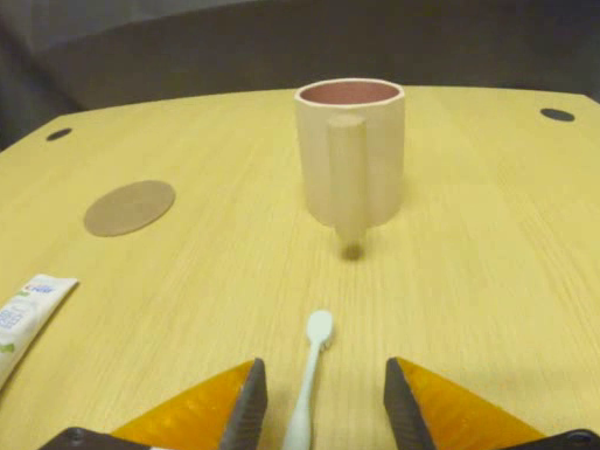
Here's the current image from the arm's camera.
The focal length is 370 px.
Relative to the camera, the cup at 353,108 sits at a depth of 20.8 cm.
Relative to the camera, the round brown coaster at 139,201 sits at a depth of 31.5 cm.
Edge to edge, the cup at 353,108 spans 6.7 cm.
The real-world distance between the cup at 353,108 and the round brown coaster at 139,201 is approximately 22.8 cm.
